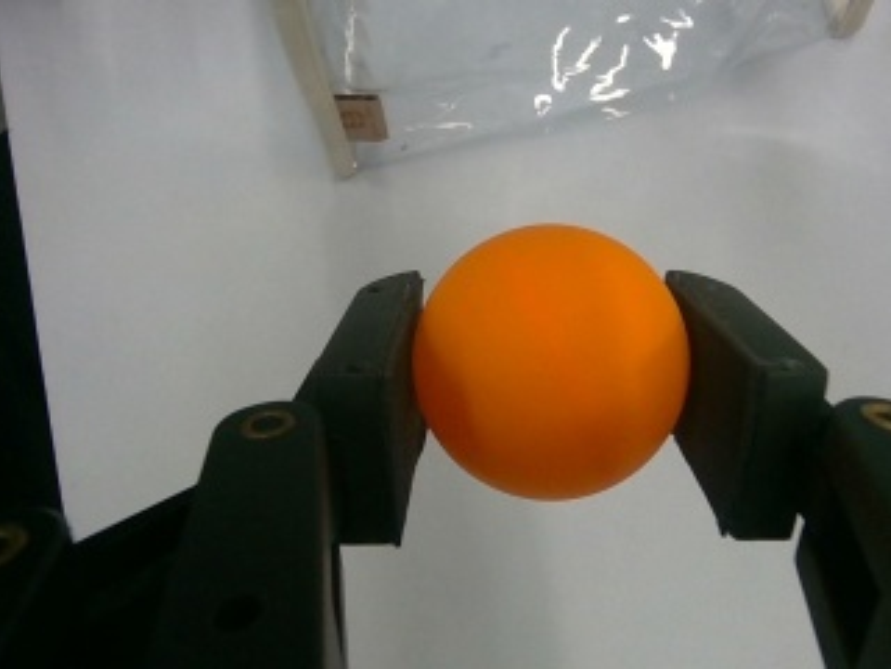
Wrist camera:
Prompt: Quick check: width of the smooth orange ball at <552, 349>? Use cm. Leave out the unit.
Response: 4.2

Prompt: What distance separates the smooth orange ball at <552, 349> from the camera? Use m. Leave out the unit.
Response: 0.086

